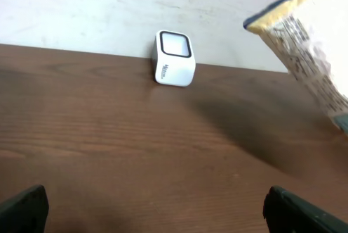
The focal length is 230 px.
how far left right up down to get on the bag seen at (321, 61)
Answer:
Right 16.6 cm; up 2.4 cm
How far in the gripper's pointing direction does the bag seen at (321, 61) lie beyond the fingertips?
Answer:
15.5 cm
Is the gap between the fingertips and the scanner seen at (174, 59) smaller than 60 cm? (Y/N)
Answer:
Y
